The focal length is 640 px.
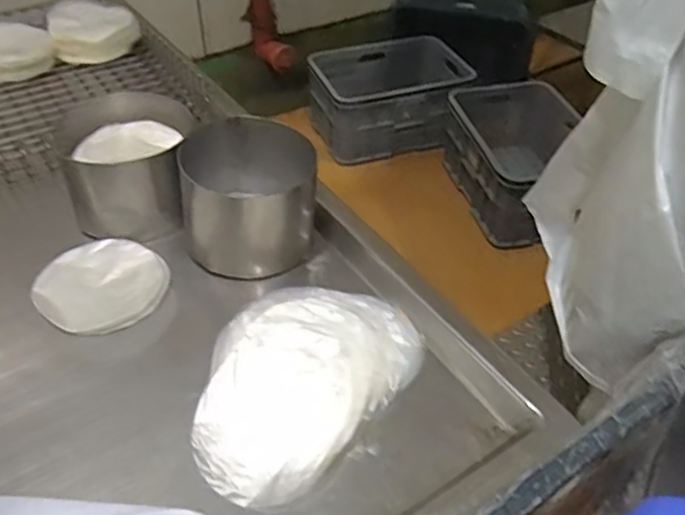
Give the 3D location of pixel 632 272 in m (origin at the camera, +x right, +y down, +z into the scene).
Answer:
(0.380, 0.020, 0.841)

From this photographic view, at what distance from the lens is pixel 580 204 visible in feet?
3.461

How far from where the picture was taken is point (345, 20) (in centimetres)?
276.0

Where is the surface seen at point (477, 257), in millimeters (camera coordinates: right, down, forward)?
(408, -1, 1946)

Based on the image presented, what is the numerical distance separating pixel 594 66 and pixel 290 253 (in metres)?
0.470

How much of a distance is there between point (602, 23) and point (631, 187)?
210 millimetres

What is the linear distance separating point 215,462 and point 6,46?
0.732 m

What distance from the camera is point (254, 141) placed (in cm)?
67.6

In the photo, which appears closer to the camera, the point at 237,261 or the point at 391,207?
the point at 237,261

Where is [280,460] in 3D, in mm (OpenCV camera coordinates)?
(-48, 159, 504)

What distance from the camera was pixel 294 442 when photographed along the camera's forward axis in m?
0.510

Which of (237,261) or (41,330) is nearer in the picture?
(41,330)

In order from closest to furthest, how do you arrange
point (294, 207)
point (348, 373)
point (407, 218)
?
point (348, 373), point (294, 207), point (407, 218)

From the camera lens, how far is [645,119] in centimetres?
79.5

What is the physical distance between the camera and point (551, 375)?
48.38 inches

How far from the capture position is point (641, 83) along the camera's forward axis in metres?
0.782

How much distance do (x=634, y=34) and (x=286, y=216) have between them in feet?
1.551

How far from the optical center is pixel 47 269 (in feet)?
2.112

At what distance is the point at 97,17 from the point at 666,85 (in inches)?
32.58

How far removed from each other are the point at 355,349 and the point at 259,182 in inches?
9.55

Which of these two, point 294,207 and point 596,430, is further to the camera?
point 294,207

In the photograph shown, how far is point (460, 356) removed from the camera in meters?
0.589

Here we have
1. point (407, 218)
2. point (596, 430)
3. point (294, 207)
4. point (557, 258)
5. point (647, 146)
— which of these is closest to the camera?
point (596, 430)
